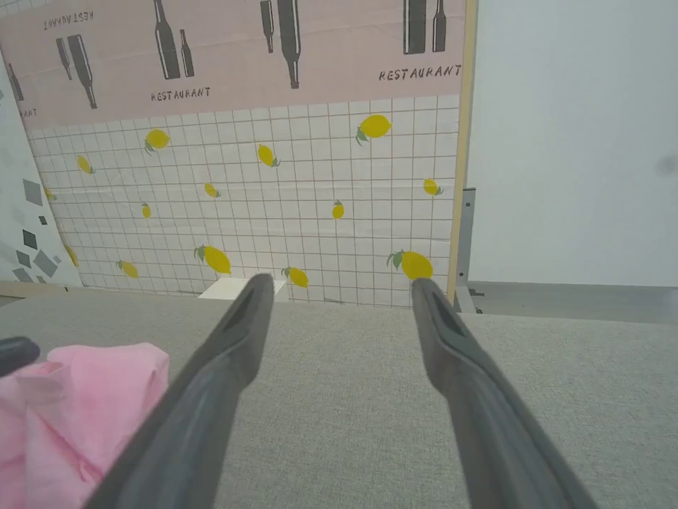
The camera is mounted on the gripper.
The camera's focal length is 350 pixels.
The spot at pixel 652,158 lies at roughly eighty-seven centimetres from the camera.
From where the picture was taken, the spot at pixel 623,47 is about eighty centimetres away.
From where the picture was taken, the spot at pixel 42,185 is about one hundred nine centimetres away.
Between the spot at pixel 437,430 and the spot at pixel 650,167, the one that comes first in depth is the spot at pixel 437,430.
